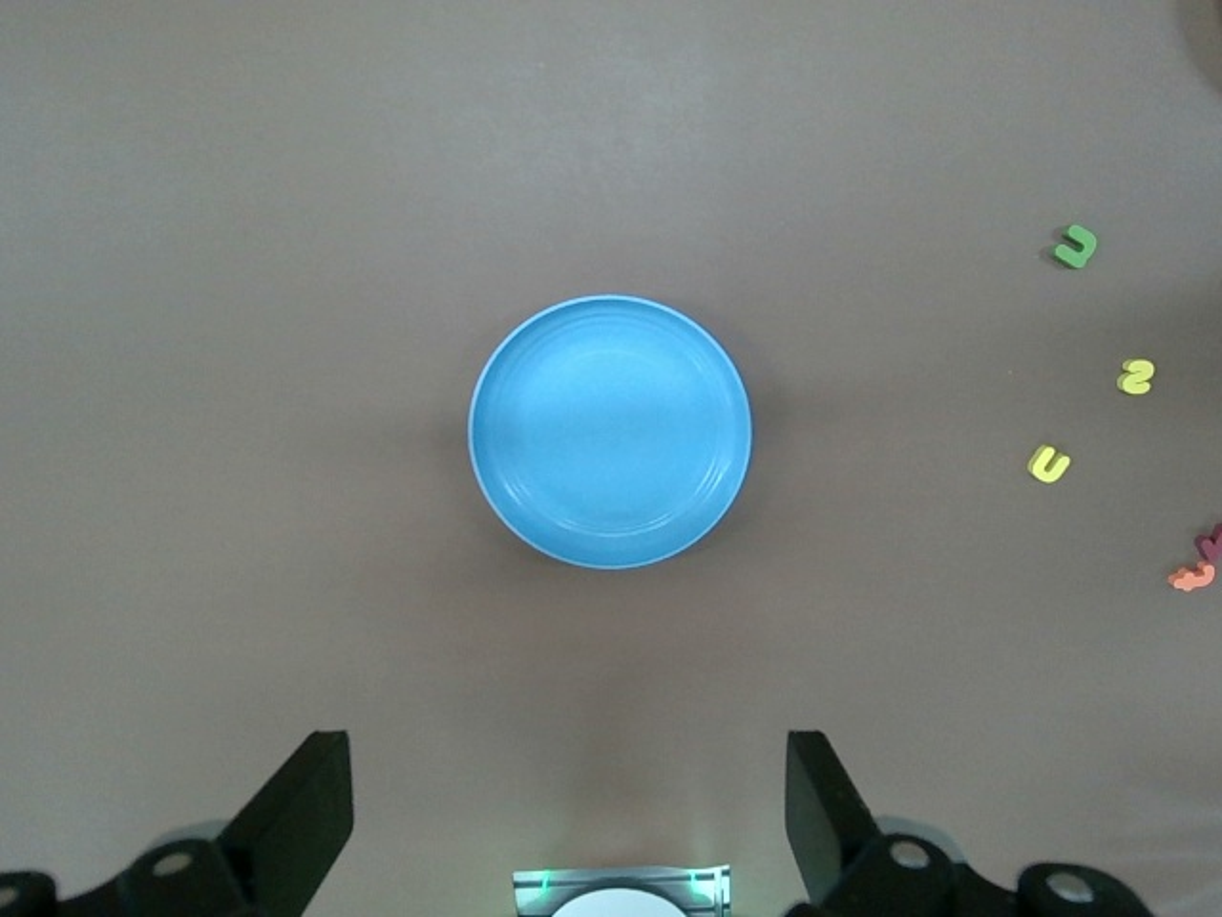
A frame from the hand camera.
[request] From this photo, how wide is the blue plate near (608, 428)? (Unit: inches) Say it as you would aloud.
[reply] eight inches
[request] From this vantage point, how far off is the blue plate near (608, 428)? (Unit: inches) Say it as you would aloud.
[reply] twenty-one inches
